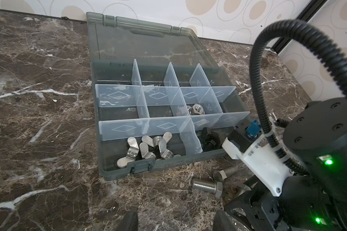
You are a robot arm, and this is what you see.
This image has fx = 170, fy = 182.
Prompt: What's the remaining forward stroke to the grey translucent plastic organiser box at pixel column 115, row 174? Report lengths in metres. Format: JSON
Response: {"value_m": 0.103}

Prompt: Compute the lateral displacement of the grey translucent plastic organiser box at pixel column 115, row 174 from the center of the fingertips. Report lengths in metres. Format: JSON Use signs: + is right.
Response: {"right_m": -0.075}

